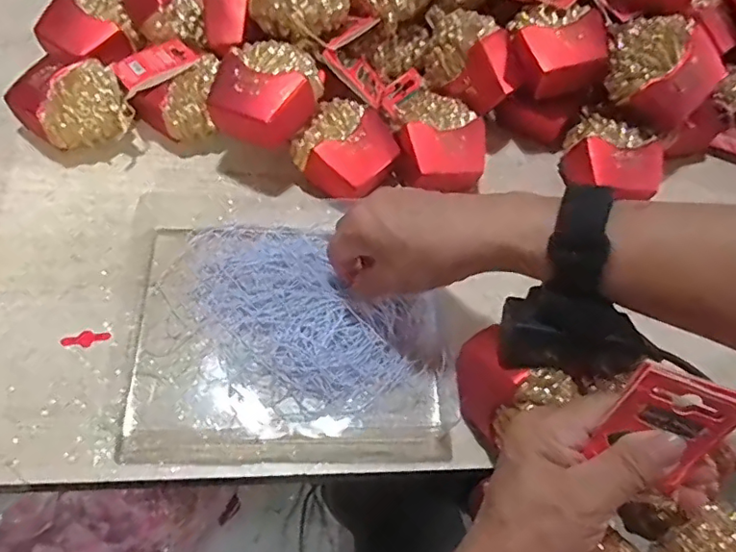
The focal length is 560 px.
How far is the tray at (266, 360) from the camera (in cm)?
38.0
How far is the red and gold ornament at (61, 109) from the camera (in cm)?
43.3
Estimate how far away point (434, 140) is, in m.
0.424
